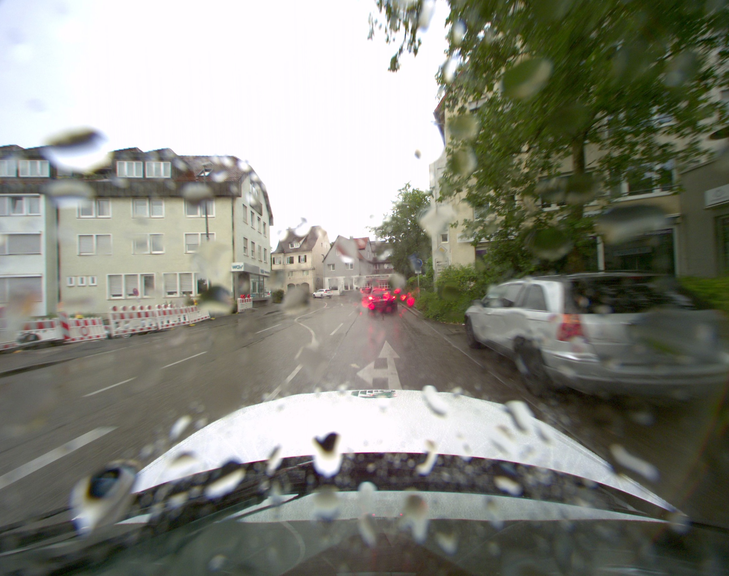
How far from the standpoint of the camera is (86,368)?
1028 cm

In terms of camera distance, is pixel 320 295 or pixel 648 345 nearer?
pixel 648 345

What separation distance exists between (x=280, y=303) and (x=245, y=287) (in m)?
11.1

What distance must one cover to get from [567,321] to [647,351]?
0.80 m

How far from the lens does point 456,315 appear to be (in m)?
10.7

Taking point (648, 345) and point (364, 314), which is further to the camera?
point (364, 314)

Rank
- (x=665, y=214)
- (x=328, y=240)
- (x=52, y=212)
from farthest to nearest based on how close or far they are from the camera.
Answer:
(x=328, y=240) → (x=52, y=212) → (x=665, y=214)

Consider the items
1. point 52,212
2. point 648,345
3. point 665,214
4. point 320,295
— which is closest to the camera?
point 648,345

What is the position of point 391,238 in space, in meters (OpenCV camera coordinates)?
(2.62, -5.66, 32.59)

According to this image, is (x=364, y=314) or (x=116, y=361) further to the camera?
(x=364, y=314)

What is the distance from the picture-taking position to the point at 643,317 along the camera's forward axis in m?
2.99

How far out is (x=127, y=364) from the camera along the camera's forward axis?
437 inches

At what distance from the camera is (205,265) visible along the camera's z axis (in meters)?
21.1

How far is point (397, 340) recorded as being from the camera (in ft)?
25.6

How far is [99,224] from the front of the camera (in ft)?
67.2

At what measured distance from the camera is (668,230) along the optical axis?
35.0ft

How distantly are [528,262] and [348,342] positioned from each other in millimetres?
5965

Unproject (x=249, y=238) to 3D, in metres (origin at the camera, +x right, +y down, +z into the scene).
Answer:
(-10.65, -4.14, 24.13)

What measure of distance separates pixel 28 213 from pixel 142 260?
8.05 metres

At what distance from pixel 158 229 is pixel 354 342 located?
833 inches

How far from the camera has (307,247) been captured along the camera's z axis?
56.2m

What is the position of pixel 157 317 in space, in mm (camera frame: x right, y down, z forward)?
(-9943, 1463, 12803)

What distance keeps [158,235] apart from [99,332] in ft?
38.2
